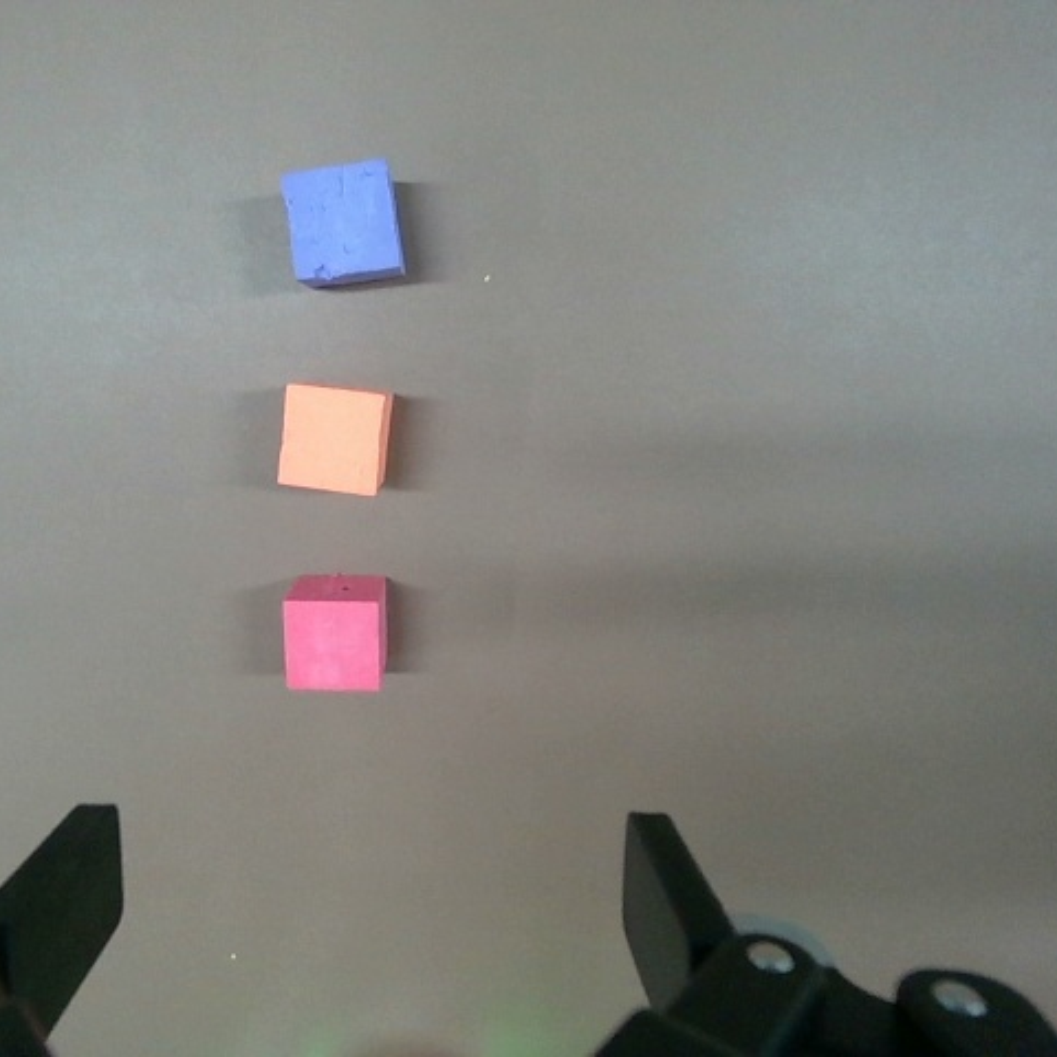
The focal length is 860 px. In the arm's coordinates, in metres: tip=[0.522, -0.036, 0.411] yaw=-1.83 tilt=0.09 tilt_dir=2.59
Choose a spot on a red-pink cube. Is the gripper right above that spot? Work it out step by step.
Red-pink cube: at (335, 635)
Going straight down, the gripper lands at: (428, 523)
Offset right in the image ≈ -0.058 m
Offset up in the image ≈ -0.062 m
Image right, in the arm's axes = (cos(yaw), sin(yaw)) = (cos(-1.83), sin(-1.83)) = (-0.256, -0.967)
Image up, in the arm's axes = (-sin(yaw), cos(yaw)) = (0.967, -0.256)
Move = offset right * image right + offset up * image up = -0.058 * (-0.256, -0.967) + (-0.062) * (0.967, -0.256) = (-0.045, 0.072) m
Goal = tip + move = (0.522, -0.036) + (-0.045, 0.072) = (0.477, 0.036) m
Distance to move = sqrt((-0.045)^2 + 0.072^2) = 0.085 m
Lined up (within 0.02 m)? 0.085 >= 0.02, so no
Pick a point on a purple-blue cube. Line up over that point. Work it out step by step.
Purple-blue cube: at (344, 221)
Going straight down, the gripper lands at: (428, 523)
Offset right in the image ≈ -0.044 m
Offset up in the image ≈ 0.184 m
Image right, in the arm's axes = (cos(yaw), sin(yaw)) = (cos(-1.83), sin(-1.83)) = (-0.256, -0.967)
Image up, in the arm's axes = (-sin(yaw), cos(yaw)) = (0.967, -0.256)
Move = offset right * image right + offset up * image up = -0.044 * (-0.256, -0.967) + 0.184 * (0.967, -0.256) = (0.189, -0.005) m
Goal = tip + move = (0.522, -0.036) + (0.189, -0.005) = (0.711, -0.041) m
Distance to move = sqrt(0.189^2 + (-0.005)^2) = 0.189 m
Lined up to begin with (within 0.02 m)? 0.189 >= 0.02, so no
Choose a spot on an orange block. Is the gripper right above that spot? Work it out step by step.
Orange block: at (335, 437)
Going straight down, the gripper lands at: (428, 523)
Offset right in the image ≈ -0.052 m
Offset up in the image ≈ 0.063 m
Image right, in the arm's axes = (cos(yaw), sin(yaw)) = (cos(-1.83), sin(-1.83)) = (-0.256, -0.967)
Image up, in the arm's axes = (-sin(yaw), cos(yaw)) = (0.967, -0.256)
Move = offset right * image right + offset up * image up = -0.052 * (-0.256, -0.967) + 0.063 * (0.967, -0.256) = (0.074, 0.034) m
Goal = tip + move = (0.522, -0.036) + (0.074, 0.034) = (0.596, -0.002) m
Distance to move = sqrt(0.074^2 + 0.034^2) = 0.081 m
Lined up (within 0.02 m)? 0.081 >= 0.02, so no
